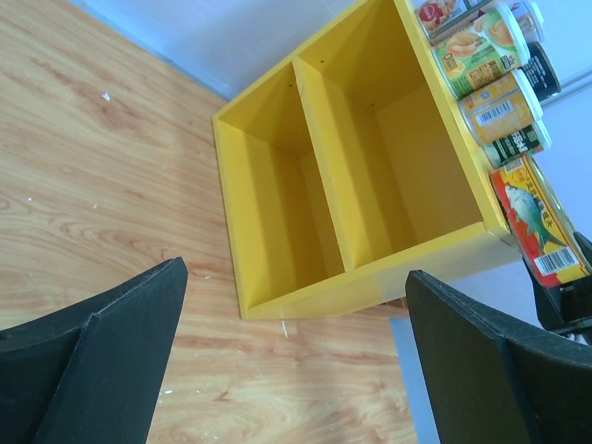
Check: pixel (487, 112) nearer than 100 cm to camera? Return a boolean.
True
Check: pixel (548, 124) nearer than 40 cm to camera? Return a boolean.
False
Check: pixel (340, 44) nearer than 100 cm to camera? Return a boolean.
True
Check: pixel (170, 303) nearer than 20 cm to camera? Return a boolean.
True
Check: pixel (188, 423) nearer than 20 cm to camera? Return a boolean.
False
Check: pixel (354, 441) nearer than 100 cm to camera? Return a boolean.
True
